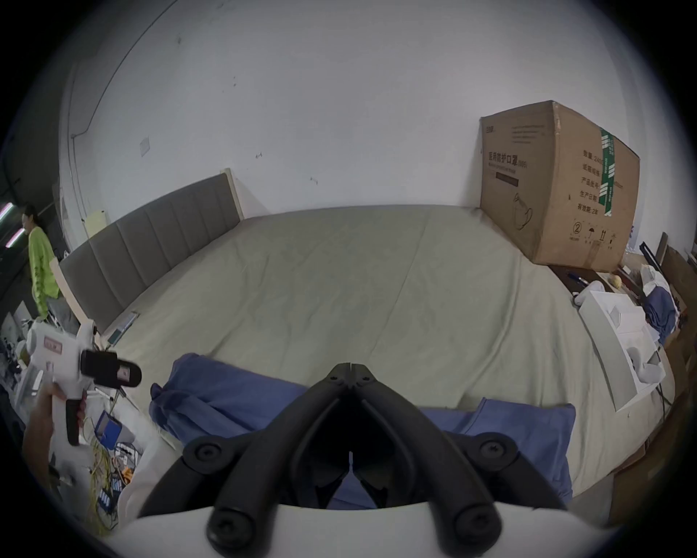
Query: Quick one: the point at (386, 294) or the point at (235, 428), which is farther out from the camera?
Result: The farther one is the point at (386, 294).
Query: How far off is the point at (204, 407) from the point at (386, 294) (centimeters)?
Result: Just about 40.5 cm.
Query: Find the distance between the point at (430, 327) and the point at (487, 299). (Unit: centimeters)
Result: It's about 16.1 cm.
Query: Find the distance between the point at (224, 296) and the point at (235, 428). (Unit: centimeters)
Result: Estimated: 39.2 cm.
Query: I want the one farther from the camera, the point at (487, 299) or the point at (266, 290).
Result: The point at (266, 290) is the farther one.
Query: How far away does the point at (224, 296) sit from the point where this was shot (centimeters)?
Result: Maybe 50.9 cm.
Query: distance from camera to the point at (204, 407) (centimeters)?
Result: 22.3 cm, roughly.
